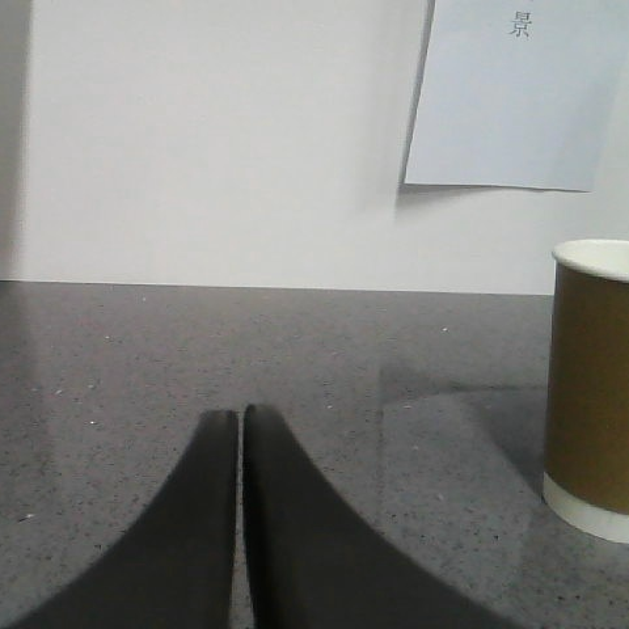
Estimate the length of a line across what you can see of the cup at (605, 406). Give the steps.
True size ≈ 15.0 cm
Edge pixels: (605, 240), (605, 539)
Size in pixels = 539 − 240 = 299 px
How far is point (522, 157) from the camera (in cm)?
66.2
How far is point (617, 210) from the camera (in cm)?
68.5
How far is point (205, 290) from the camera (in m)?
0.678
